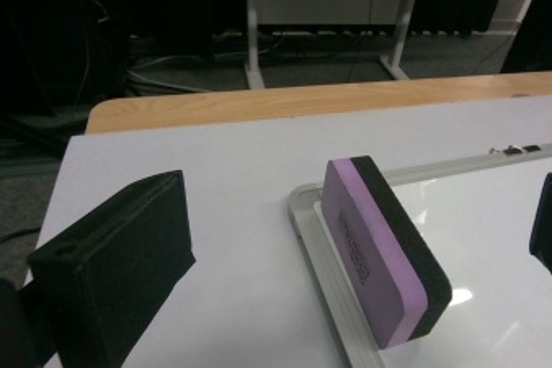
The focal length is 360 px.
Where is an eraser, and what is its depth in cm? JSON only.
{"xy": [399, 282], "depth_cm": 16.6}
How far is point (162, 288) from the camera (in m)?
0.077
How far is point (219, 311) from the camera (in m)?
0.204
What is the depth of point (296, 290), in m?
0.220
